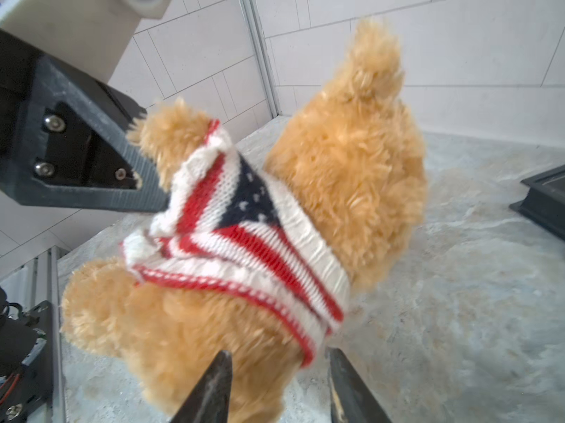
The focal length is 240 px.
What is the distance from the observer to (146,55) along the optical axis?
590mm

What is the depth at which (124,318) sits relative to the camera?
105 millimetres

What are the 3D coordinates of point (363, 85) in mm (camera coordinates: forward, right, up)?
(123, 40, 58)

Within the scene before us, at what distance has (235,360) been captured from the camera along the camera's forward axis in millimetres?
93

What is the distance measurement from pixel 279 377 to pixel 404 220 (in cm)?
9.6

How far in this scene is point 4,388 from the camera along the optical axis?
288mm

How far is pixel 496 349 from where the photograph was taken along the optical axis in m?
0.218

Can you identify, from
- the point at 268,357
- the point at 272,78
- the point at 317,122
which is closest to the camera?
the point at 268,357

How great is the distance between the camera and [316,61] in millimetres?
647

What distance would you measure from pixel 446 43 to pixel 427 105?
4.00 inches

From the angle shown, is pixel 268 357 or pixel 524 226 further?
pixel 524 226

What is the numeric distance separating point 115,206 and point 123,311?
0.046m

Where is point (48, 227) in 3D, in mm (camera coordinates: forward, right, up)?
(547, -561, -35)

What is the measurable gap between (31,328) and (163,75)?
22.57 inches

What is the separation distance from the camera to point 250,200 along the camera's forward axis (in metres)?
0.104

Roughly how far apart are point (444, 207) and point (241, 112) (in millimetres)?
643

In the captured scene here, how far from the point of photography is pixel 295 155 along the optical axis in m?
0.127

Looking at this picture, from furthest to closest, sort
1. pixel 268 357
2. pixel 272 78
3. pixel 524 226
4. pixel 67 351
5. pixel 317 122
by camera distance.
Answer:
1. pixel 272 78
2. pixel 67 351
3. pixel 524 226
4. pixel 317 122
5. pixel 268 357

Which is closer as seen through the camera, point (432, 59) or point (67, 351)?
point (67, 351)

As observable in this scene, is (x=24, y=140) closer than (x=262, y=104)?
Yes

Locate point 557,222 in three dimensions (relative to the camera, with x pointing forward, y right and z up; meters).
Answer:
(0.282, 0.313, -0.012)

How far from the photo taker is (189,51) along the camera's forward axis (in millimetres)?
647

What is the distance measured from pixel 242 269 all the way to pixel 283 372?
4.8cm
